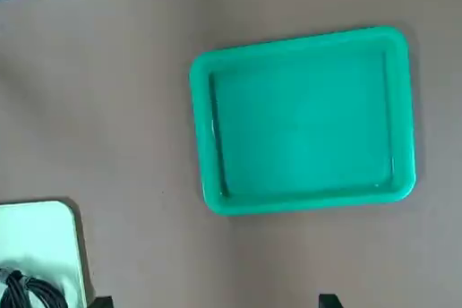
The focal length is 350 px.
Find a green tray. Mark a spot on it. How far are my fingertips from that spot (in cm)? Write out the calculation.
Where the fingertips would meet: at (219, 296), depth ≈ 15.6 cm
Green tray: at (305, 119), depth ≈ 56.7 cm
Forward = object depth − fingertip depth = 56.7 − 15.6 = 41.1 cm
Right of the fingertips ≈ 11.8 cm
Down from the fingertips ≈ -14.6 cm
Total distance = √(forward² + right² + down²) = √(41.1² + 11.8² + (-14.6)²) = 45.2 cm
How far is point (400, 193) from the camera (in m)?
0.540
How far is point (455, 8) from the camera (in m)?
0.519
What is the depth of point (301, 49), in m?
0.542
